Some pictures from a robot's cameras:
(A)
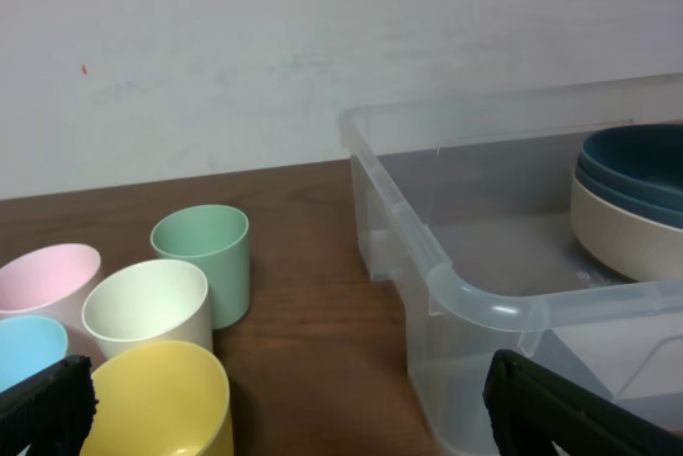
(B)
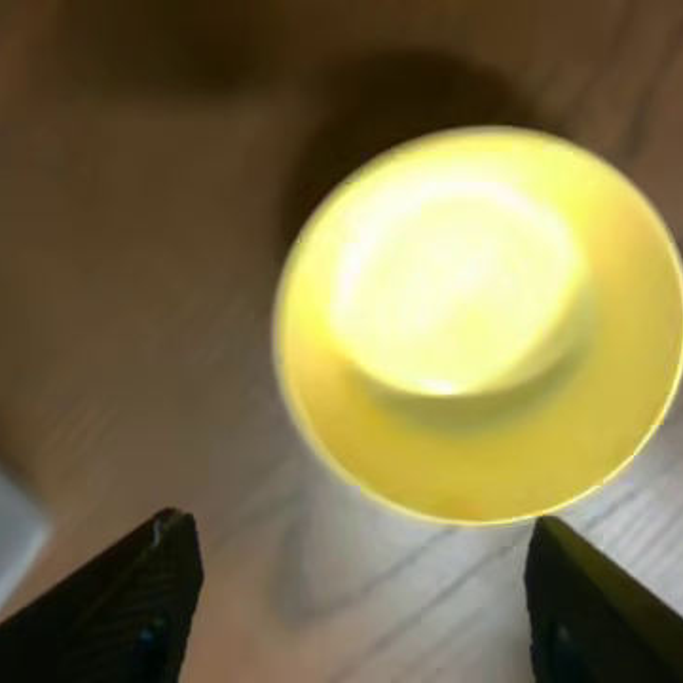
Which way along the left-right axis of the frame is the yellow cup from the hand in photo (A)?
Left
